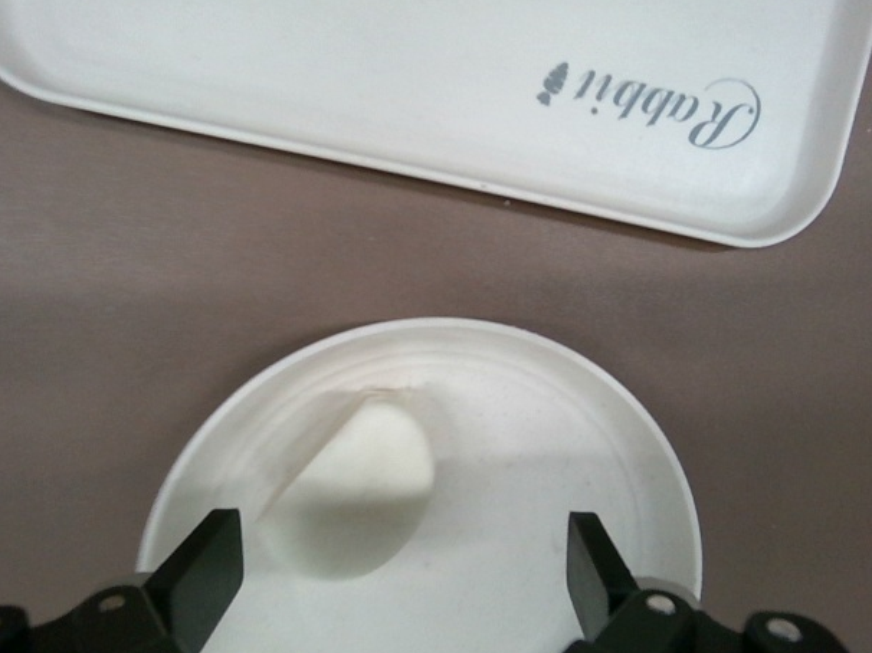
Along the tool axis, the plate seen at [629, 440] sits beyond the tool tip by 4 cm.
Measured left/right from the fingertips, the plate seen at [629, 440] sits 8 cm right.
The depth of the pale oval bun seen at [366, 476] is 19 cm.
To grasp the pale oval bun seen at [366, 476], the jaws have to slide left.
In the eye-in-hand camera, the up/down gap between the gripper's aim and the plate seen at [629, 440] is 2 cm up.
